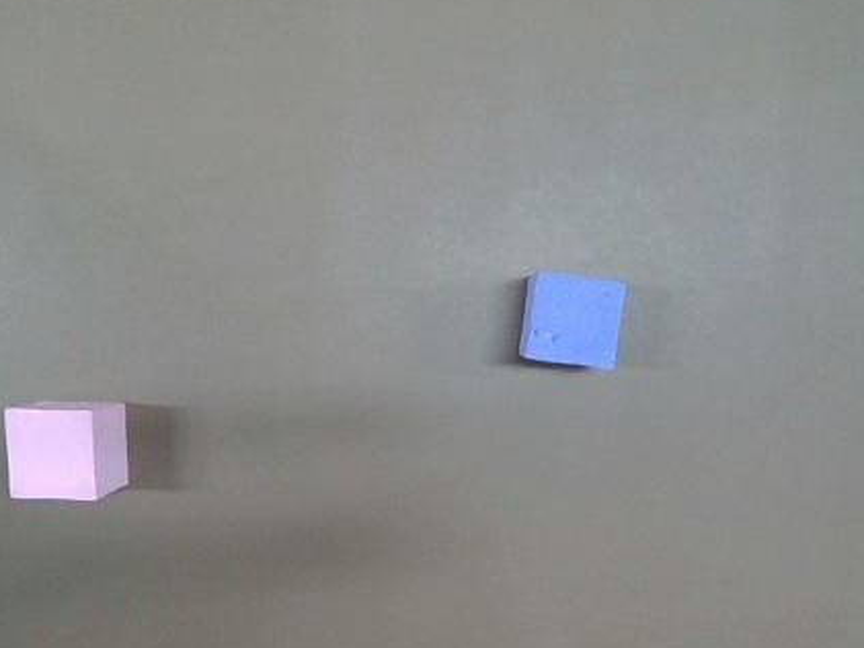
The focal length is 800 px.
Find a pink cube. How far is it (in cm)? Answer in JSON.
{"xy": [68, 454], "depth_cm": 53.6}
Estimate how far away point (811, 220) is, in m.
0.584
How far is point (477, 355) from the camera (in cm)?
59.3
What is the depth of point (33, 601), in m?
0.613
